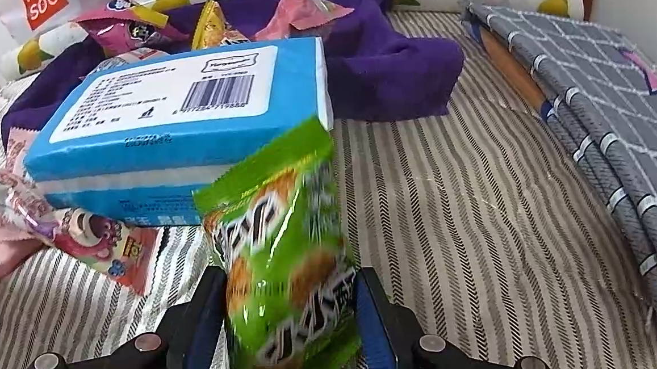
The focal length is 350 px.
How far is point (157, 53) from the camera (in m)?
0.312
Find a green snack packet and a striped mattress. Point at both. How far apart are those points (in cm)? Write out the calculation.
Green snack packet: pixel (272, 214), depth ≈ 10.2 cm
Striped mattress: pixel (477, 222), depth ≈ 15.1 cm
Offset in the image plane ≈ 9.6 cm
Depth offset = 15.1 − 10.2 = 4.9 cm
Straight-line distance = √(offset in the image plane² + depth offset²) = √(9.6² + 4.9²) = 10.8 cm
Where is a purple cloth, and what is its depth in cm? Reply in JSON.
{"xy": [383, 73], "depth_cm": 19.3}
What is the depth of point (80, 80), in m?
0.304
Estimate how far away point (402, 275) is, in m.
0.138
